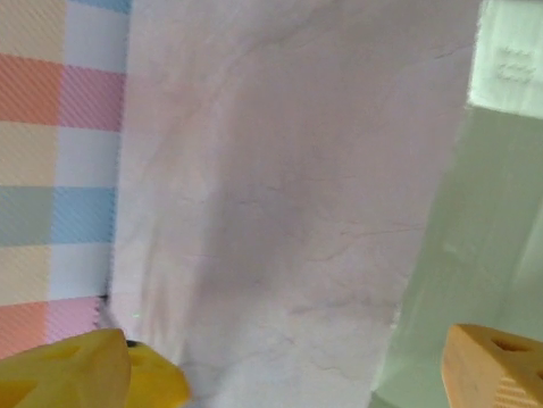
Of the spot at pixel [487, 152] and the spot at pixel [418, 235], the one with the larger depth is the spot at pixel [418, 235].
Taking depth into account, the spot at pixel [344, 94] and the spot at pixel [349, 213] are 6.9 cm apart.
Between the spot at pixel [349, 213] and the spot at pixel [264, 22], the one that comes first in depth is the spot at pixel [349, 213].
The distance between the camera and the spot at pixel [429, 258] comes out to 21.1 cm.
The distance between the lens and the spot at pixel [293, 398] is 29.8 cm.
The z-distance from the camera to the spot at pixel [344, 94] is 25.8 cm.
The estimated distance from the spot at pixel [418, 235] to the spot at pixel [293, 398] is 15.0 cm.
